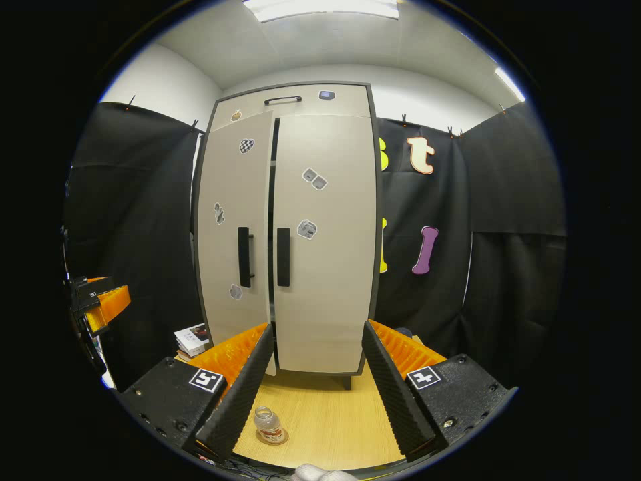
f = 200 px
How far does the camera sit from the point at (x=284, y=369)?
45.1 centimetres.

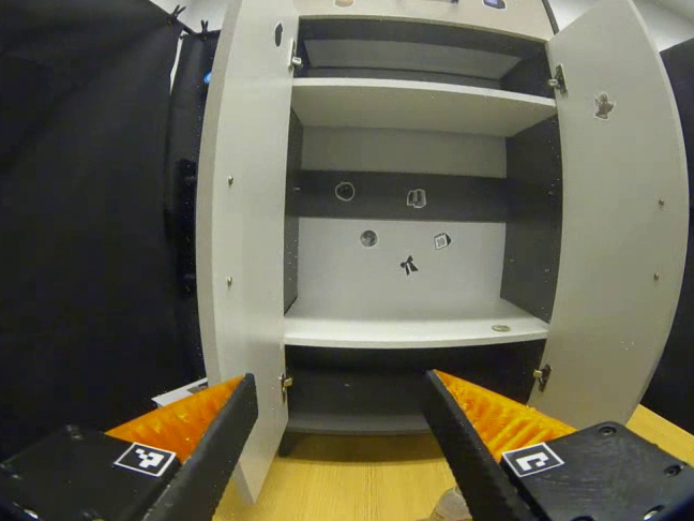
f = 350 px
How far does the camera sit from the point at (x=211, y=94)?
22.9 centimetres.

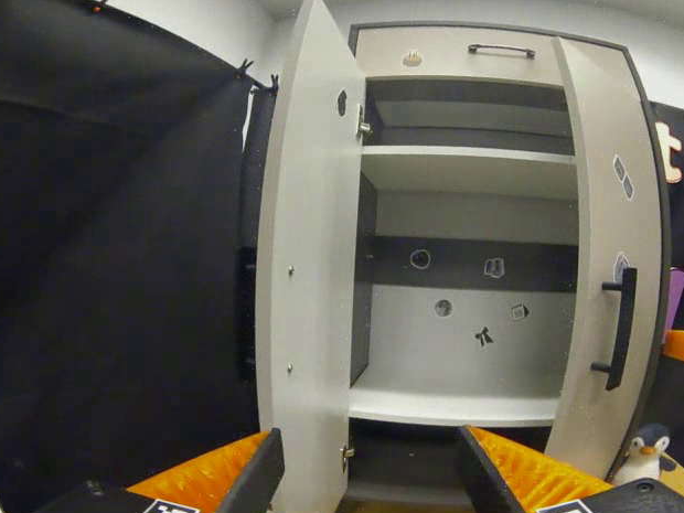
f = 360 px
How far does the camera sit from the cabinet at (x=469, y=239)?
70.5 centimetres.

